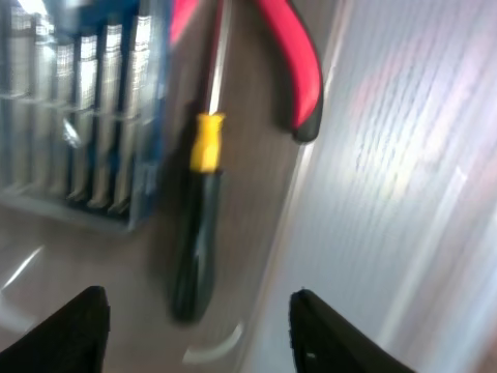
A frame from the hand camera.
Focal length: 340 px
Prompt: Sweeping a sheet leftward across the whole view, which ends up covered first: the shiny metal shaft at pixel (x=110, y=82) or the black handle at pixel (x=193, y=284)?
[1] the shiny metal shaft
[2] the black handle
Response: [2]

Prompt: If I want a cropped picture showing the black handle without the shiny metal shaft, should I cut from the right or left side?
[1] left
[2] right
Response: [1]

